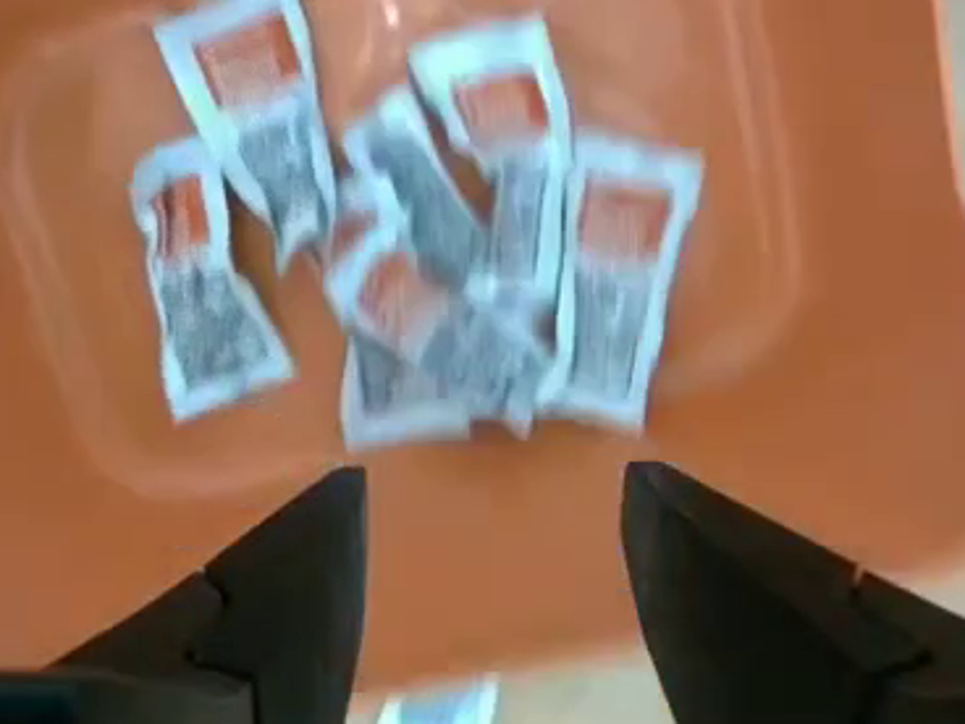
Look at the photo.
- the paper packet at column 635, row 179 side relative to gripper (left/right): right
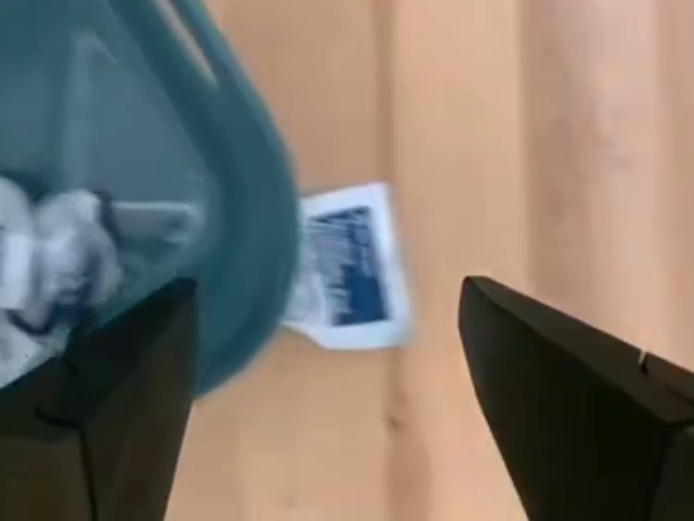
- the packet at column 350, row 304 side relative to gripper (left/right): right
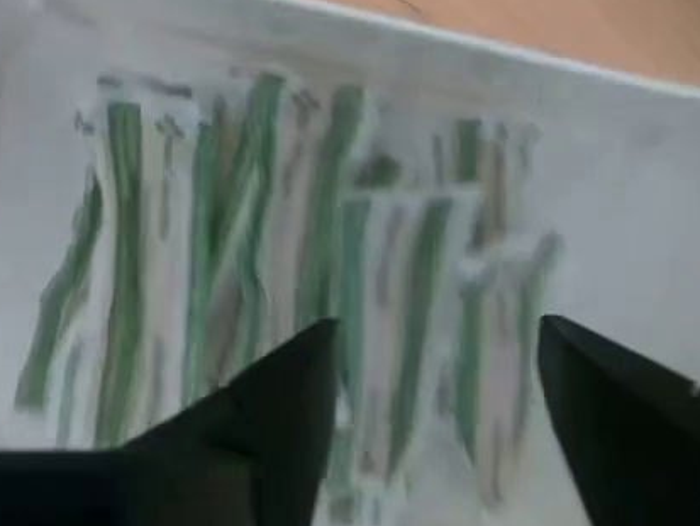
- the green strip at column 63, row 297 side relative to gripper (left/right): left
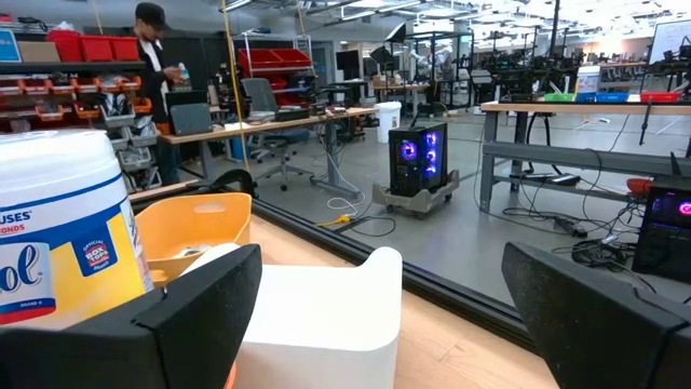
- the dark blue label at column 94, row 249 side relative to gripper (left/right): left
